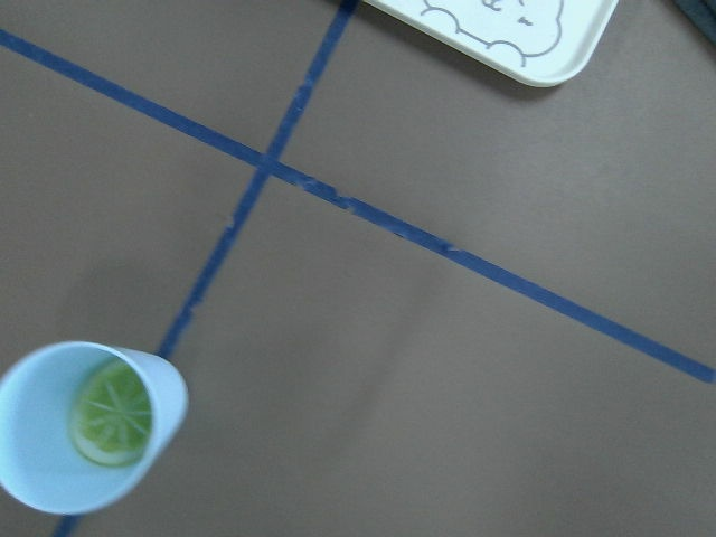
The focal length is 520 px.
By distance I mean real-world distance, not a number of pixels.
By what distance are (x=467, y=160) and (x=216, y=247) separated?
0.17 m

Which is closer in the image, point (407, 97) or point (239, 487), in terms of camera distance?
point (239, 487)

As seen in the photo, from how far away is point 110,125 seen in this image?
330 millimetres

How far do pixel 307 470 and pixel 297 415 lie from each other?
0.03 meters

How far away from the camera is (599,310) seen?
0.33 m

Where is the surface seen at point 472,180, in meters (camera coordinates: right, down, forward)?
(0.074, -0.056, 0.336)

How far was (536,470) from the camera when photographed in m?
0.32

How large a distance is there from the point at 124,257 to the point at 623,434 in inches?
12.97

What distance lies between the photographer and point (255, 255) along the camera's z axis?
32.4 centimetres

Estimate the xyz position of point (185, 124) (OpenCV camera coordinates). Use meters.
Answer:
(-0.112, -0.091, 0.332)

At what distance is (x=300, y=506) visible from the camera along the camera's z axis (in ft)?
1.01

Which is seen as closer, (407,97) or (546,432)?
(546,432)

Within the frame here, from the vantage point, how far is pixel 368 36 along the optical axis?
34.5 centimetres

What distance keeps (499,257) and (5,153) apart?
0.32 m

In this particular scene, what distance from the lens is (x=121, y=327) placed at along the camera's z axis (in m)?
0.32

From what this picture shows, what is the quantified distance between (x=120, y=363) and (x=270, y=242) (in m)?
0.11

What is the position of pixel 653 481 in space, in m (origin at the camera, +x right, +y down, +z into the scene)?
(0.183, 0.133, 0.320)

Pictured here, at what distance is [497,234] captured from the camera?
333 millimetres

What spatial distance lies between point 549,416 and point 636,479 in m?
0.07

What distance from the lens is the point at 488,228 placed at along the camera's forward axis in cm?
33.3
